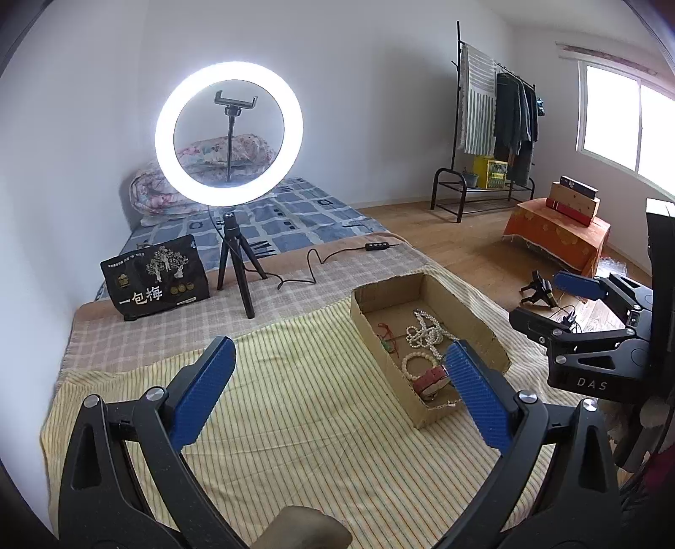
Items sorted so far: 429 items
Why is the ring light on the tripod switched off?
It isn't switched off; the ring light is glowing bright white.

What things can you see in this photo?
There is a lit ring light on a tripod, a bed with sheets and a folded quilt, a black pouch, an open cardboard box with beaded jewelry, a clothes rack, a small covered table with boxes, a window and black gripper parts with blue pads.

Which one is closer up, the surface at column 150, row 111 or the point seen at column 430, row 378?
The point seen at column 430, row 378

how far apart the surface at column 222, row 416 and the point seen at column 430, row 378
0.29 meters

In this picture, how far from the camera is the surface at column 404, row 159?
1.98 meters

1 meter: is the surface at column 457, row 155 farther than that from the camera?
Yes

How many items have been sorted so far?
429 items

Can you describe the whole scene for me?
This is a bright bedroom with white walls and a wooden floor, seen from above a bed covered in several patterned sheets. A glowing ring light, a black pouch and an open cardboard box of beaded jewelry sit on the bed. Behind them are a clothes rack, a window and a small table with an orange cover, while black grippers with blue pads reach in from the edges.

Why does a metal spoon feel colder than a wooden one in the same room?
Metal conducts heat away from your hand faster than wood does, so it feels colder even at the same temperature.

